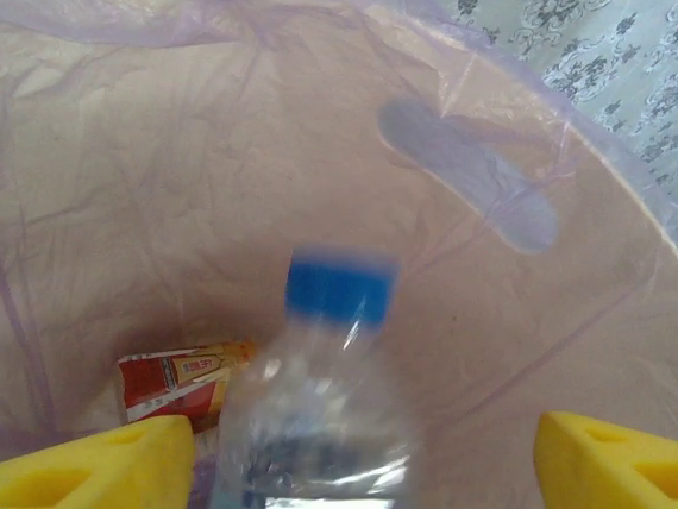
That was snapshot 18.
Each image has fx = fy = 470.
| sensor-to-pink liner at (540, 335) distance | 0.182 m. |
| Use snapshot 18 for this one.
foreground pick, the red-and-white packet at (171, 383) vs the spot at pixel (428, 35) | The spot at pixel (428, 35). |
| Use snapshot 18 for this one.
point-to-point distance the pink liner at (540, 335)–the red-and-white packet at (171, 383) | 0.228 m. |
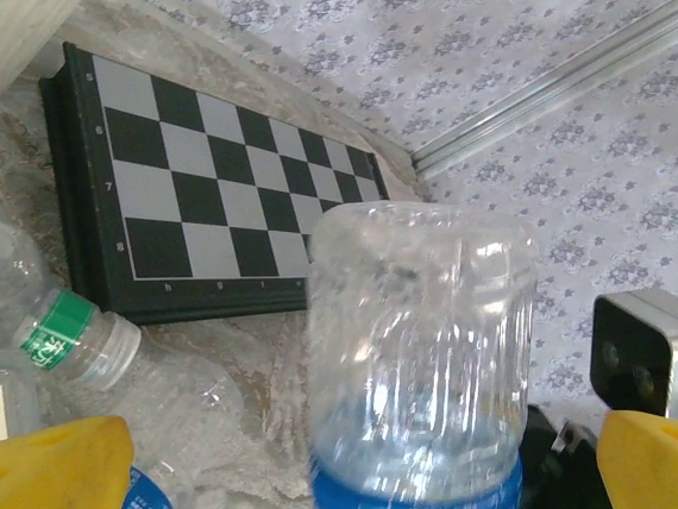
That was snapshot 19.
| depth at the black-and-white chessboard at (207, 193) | 0.346 m. |
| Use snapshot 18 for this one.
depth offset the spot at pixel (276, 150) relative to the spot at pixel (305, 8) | 0.057 m. |
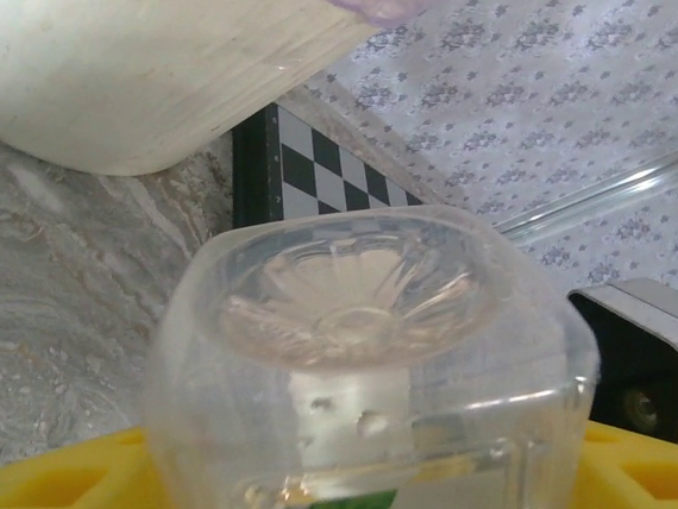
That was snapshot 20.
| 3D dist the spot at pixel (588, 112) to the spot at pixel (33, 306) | 0.677 m. |
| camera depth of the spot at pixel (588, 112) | 0.636 m. |
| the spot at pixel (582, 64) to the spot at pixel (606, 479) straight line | 0.629 m. |
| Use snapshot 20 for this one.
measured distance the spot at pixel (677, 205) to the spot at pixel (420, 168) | 0.413 m. |
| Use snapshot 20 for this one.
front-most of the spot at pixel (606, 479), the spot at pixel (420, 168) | The spot at pixel (606, 479). |
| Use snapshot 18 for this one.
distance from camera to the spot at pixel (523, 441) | 0.190 m. |
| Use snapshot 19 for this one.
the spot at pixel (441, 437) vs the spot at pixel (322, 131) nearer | The spot at pixel (441, 437). |
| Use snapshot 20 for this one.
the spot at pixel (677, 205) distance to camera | 0.715 m. |
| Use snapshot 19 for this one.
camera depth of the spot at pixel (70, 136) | 0.295 m. |
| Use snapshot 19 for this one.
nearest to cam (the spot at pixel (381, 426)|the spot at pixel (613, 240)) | The spot at pixel (381, 426). |
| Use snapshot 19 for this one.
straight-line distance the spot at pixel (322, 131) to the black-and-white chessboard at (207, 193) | 0.280 m. |
